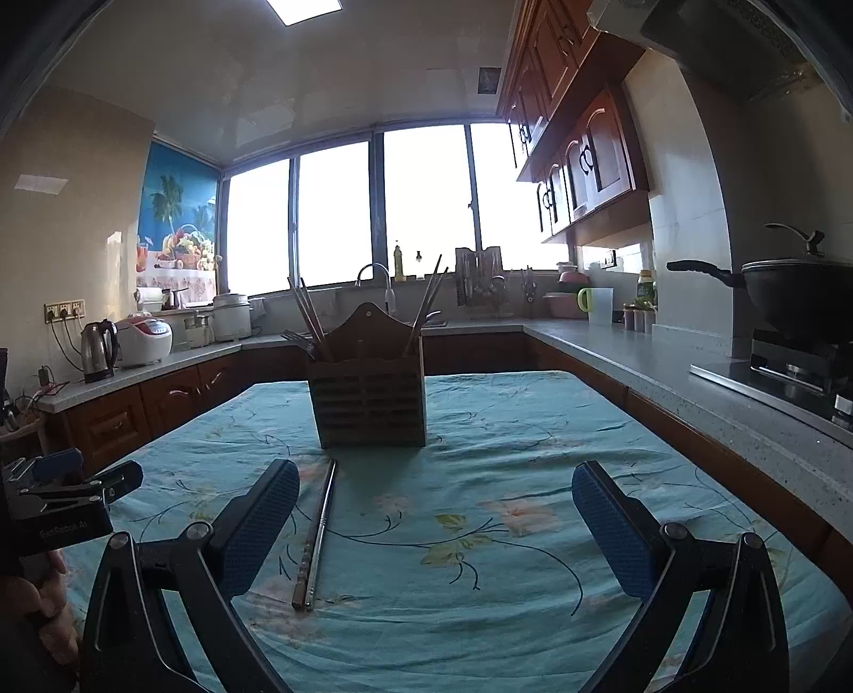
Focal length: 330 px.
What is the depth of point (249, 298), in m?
2.16
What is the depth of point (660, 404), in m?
0.39
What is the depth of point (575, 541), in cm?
20.6
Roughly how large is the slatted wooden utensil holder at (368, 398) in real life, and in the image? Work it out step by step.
Real size ≈ 19.2 cm
Edges: (364, 303), (367, 444)
Size in pixels = √((367 − 364)² + (444 − 303)²) = 141 px
